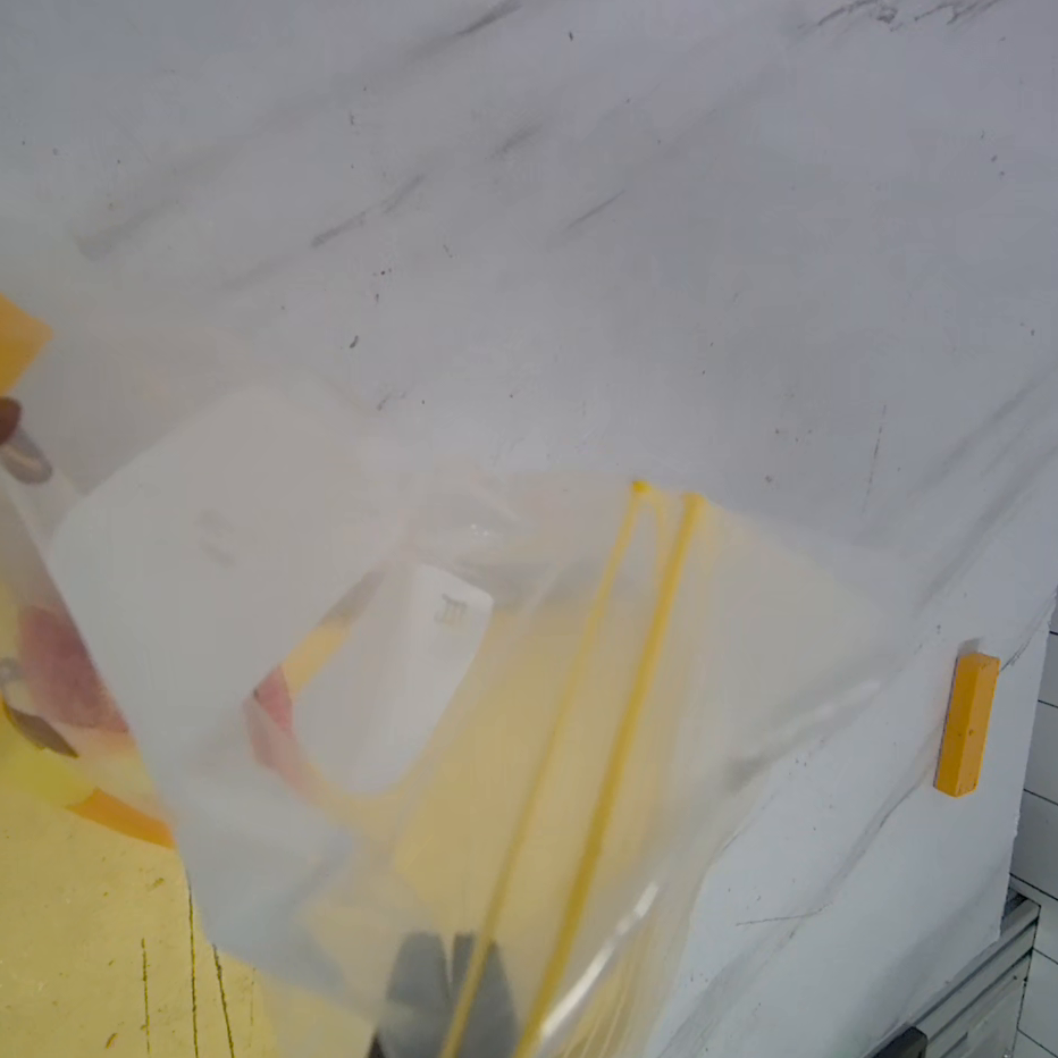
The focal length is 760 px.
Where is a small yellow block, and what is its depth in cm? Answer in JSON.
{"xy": [976, 665], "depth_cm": 51.4}
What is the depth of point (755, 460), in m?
0.368
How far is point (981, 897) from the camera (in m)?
0.623
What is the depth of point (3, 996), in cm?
22.4
